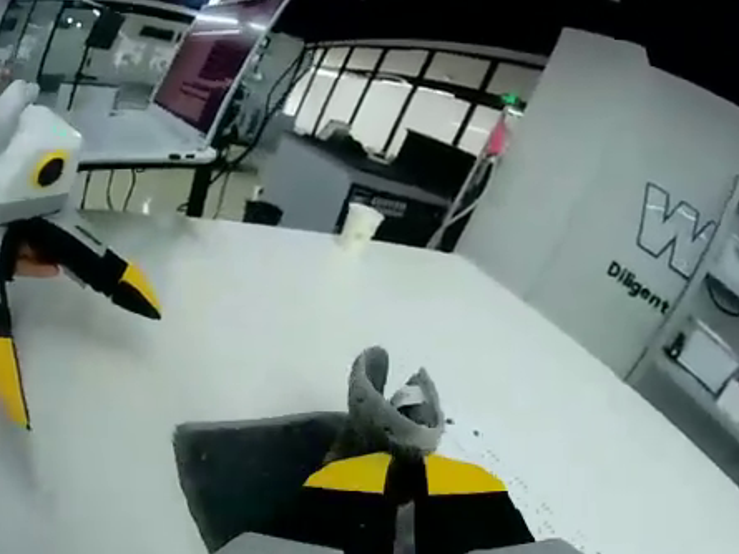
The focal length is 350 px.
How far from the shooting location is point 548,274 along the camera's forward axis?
2.297 m

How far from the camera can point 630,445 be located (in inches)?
16.12

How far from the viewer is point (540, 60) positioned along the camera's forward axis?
266.0 centimetres

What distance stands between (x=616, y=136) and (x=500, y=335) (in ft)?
7.505

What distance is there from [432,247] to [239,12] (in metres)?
2.451

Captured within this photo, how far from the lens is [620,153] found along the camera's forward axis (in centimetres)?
190.9

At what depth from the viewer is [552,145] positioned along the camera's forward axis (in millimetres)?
2232

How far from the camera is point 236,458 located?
21.4cm

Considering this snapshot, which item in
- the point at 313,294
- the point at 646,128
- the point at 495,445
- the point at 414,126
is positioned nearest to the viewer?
the point at 495,445

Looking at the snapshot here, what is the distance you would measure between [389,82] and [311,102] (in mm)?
1944

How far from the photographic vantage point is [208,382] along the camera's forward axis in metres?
0.271

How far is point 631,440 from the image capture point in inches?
16.72

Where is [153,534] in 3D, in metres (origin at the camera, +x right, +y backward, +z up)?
(-0.134, -0.137, -0.151)

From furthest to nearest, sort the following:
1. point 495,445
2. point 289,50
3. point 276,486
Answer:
point 289,50 > point 495,445 > point 276,486

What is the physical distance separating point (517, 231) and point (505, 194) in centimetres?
30.0

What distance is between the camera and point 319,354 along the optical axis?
0.372 meters

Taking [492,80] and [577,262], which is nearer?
[577,262]

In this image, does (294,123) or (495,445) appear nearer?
(495,445)

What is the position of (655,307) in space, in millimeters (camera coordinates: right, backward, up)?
(1890, -1763, -183)

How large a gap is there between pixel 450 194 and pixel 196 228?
8.398 ft

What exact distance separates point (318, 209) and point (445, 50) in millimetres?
2970

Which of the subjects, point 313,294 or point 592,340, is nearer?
point 313,294

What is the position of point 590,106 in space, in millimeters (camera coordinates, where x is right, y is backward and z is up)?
(1601, -2002, 1295)
